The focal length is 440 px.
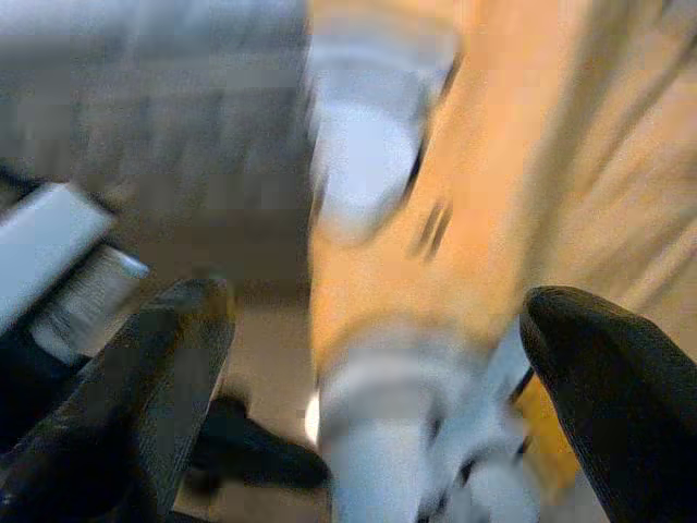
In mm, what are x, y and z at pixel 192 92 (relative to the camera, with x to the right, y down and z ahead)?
(-135, -142, 375)

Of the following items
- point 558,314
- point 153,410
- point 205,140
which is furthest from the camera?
point 205,140

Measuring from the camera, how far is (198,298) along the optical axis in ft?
0.276

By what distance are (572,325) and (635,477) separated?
0.025 meters

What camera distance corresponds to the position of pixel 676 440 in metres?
0.060

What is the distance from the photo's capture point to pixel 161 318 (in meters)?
0.075

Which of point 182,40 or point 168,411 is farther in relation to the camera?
point 182,40

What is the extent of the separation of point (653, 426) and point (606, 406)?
0.035 ft

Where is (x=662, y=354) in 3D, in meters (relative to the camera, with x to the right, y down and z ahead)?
(0.047, 0.015, 0.067)

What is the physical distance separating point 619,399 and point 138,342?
76mm

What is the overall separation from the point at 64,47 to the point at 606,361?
43.0 centimetres

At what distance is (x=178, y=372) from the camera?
71 mm

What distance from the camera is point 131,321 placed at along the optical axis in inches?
3.10

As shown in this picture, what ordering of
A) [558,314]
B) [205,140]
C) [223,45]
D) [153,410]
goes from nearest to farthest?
[153,410], [558,314], [223,45], [205,140]

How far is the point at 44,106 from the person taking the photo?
0.396 metres

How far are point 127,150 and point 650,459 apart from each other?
47.7cm

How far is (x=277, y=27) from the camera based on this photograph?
33.0 centimetres

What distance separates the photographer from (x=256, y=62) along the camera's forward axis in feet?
1.149

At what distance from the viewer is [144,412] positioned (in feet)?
0.199

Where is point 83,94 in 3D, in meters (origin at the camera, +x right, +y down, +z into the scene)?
(-0.233, -0.144, 0.383)

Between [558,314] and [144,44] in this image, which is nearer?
[558,314]

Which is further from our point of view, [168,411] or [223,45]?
[223,45]
